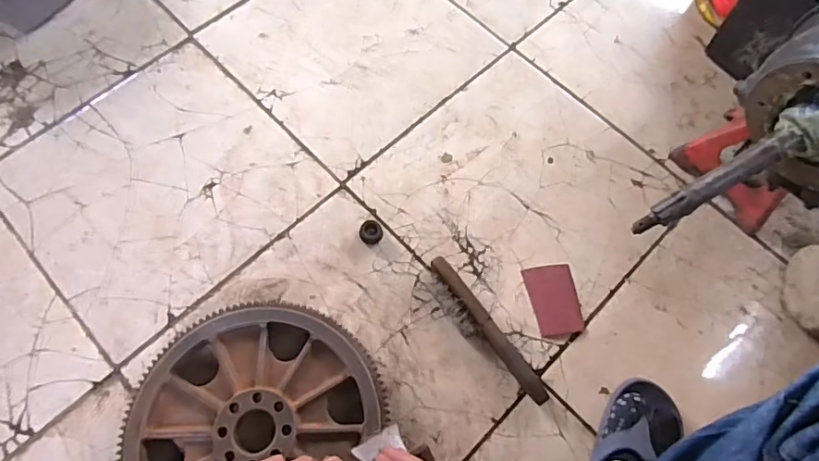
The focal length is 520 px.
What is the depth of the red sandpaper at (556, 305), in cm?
75.4
